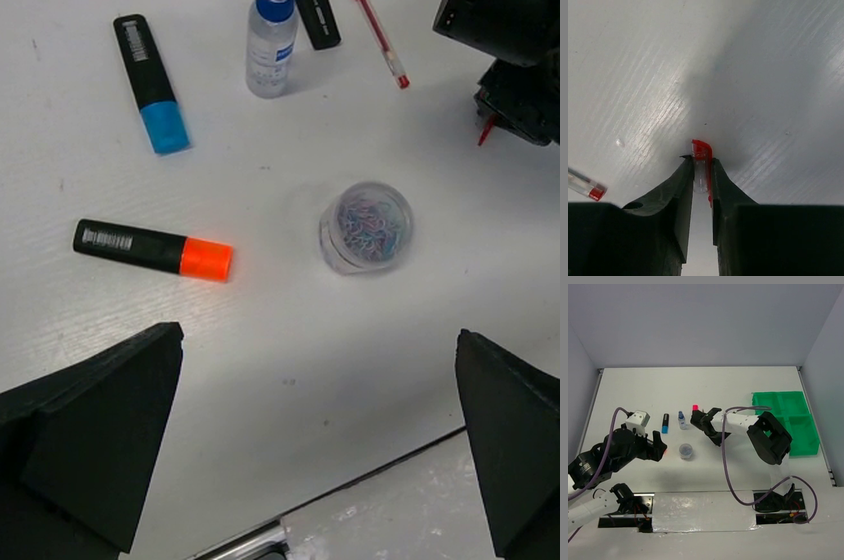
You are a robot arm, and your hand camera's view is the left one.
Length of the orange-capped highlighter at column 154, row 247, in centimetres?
10.6 centimeters.
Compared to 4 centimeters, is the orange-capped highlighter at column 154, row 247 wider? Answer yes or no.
No.
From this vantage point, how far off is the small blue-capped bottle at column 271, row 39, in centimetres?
31.4 centimeters.
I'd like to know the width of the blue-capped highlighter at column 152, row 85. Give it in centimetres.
2.6 centimeters.
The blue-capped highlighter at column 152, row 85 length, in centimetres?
10.6 centimeters.
